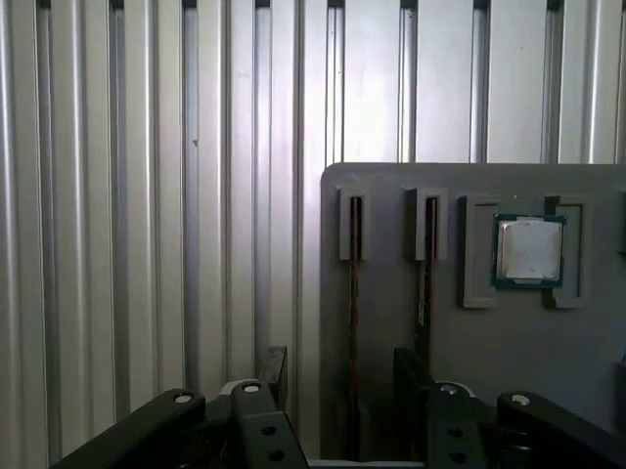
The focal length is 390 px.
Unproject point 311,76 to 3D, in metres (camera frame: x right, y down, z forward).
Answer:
(-0.001, -0.088, 0.209)

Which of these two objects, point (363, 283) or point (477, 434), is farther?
point (363, 283)

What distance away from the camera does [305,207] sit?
0.690 ft

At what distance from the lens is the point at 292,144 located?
0.689 ft

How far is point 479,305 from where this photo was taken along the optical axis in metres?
0.196

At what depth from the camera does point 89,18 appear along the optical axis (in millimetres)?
209

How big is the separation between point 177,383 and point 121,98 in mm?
163

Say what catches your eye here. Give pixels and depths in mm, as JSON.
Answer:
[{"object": "processor chip", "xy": [528, 249], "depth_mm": 192}, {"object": "grey holder plate", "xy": [391, 187], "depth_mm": 204}]

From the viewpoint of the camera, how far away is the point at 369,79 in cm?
20.8

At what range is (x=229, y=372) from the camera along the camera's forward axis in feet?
0.712

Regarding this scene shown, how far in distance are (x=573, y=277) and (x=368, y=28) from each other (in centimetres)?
17.0

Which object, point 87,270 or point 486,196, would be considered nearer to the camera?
point 486,196

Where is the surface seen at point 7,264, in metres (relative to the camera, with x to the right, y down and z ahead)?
(-0.172, 0.014, 0.215)

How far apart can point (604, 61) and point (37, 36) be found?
310mm

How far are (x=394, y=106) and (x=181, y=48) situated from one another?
0.120 metres

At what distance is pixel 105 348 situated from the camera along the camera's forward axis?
21.7cm

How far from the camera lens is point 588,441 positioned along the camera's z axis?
8.3 cm
